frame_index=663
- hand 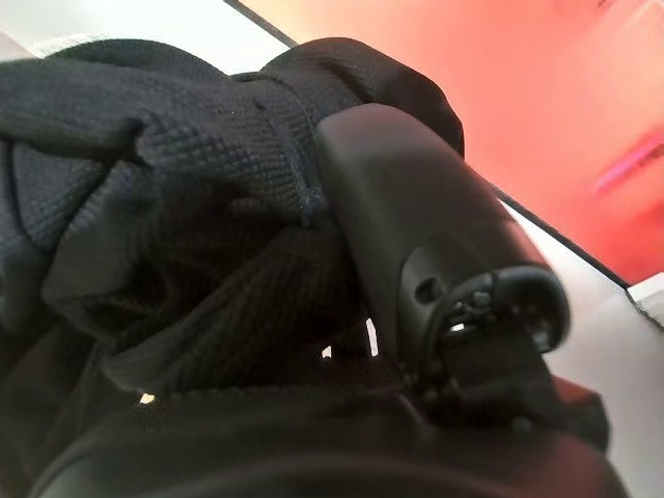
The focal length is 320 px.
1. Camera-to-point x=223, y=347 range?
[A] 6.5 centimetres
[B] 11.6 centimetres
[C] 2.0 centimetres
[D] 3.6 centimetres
[A]
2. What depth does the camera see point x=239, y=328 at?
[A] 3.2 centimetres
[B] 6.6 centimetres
[B]
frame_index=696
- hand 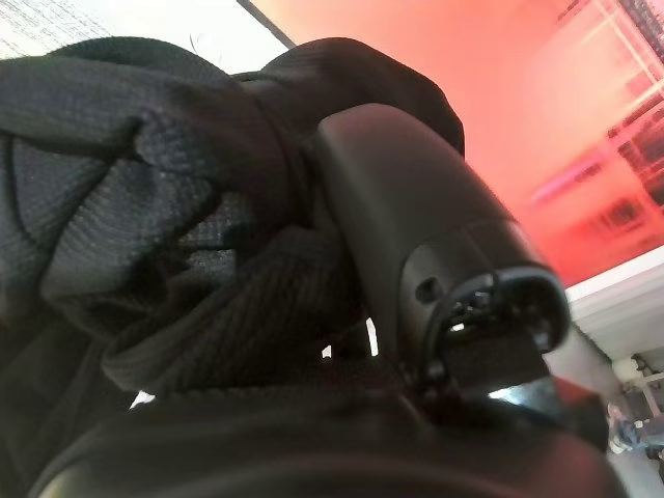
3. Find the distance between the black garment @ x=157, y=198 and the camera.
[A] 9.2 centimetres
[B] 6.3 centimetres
[B]
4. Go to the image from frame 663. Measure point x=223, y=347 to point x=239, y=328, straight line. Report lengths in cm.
0.5 centimetres.
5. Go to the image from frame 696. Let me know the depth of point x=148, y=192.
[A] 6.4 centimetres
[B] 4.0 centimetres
[A]
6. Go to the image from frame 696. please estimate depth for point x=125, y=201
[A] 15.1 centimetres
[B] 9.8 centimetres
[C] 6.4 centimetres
[C]
